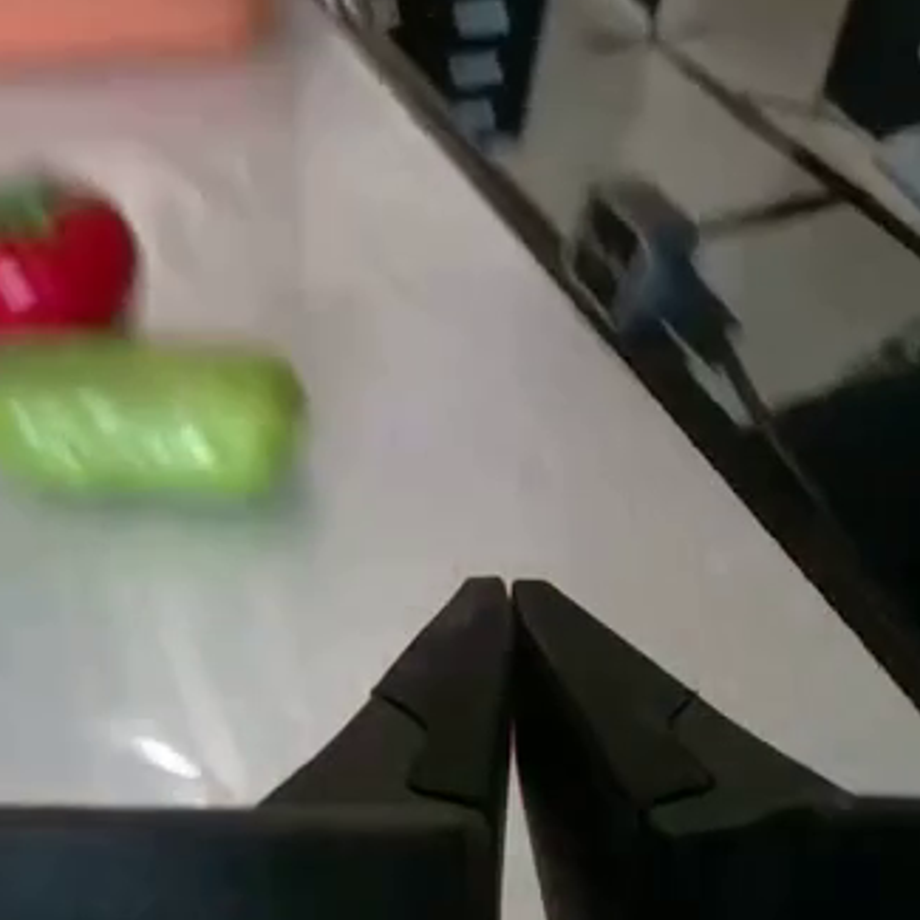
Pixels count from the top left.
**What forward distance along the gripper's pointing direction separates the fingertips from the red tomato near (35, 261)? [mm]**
204 mm.

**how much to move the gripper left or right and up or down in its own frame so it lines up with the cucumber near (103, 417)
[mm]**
111 mm left, then 25 mm down.

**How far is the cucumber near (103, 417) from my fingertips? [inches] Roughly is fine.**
8 in.

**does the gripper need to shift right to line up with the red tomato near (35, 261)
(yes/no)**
No.

